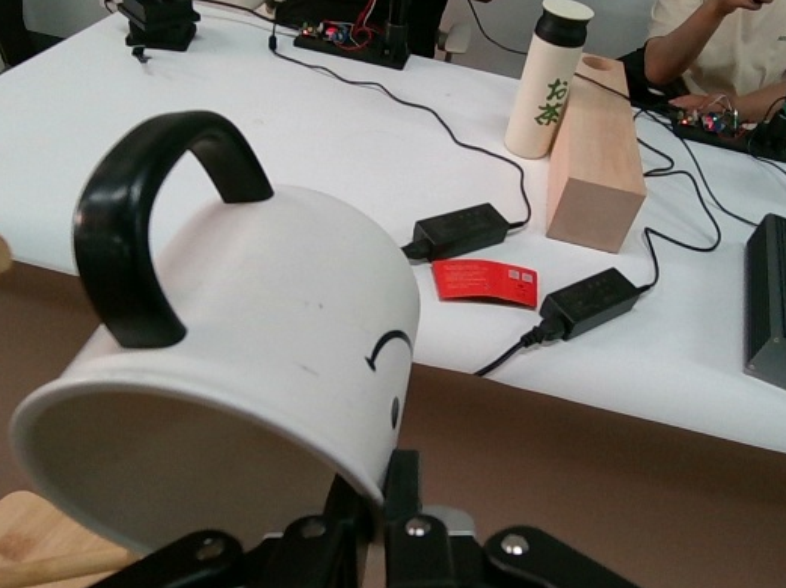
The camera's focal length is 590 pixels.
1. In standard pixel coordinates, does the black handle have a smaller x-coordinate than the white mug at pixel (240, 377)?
yes
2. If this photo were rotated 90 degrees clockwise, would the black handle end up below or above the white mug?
above
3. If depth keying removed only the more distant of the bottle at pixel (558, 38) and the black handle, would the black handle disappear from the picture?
no
